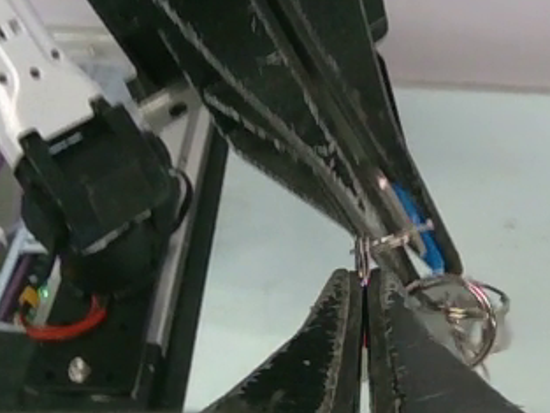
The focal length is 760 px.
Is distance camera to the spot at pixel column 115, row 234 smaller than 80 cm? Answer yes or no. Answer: Yes
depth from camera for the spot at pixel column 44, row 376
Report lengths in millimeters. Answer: It's about 523 mm away.
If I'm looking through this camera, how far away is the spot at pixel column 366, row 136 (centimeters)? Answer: About 18 cm from the camera.
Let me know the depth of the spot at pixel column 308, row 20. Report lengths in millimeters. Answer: It's about 168 mm away.
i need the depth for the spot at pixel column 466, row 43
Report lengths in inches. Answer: About 30 in.
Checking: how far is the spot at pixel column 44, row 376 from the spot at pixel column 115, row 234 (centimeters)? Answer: approx 11 cm
